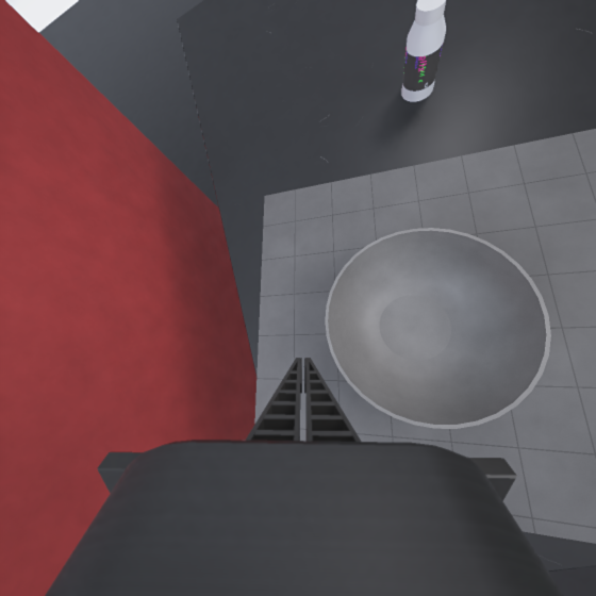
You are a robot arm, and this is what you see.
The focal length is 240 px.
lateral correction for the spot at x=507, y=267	7.3 inches to the right
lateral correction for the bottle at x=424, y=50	5.7 inches to the right
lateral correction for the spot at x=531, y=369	7.4 inches to the right
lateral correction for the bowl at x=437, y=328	6.0 inches to the right
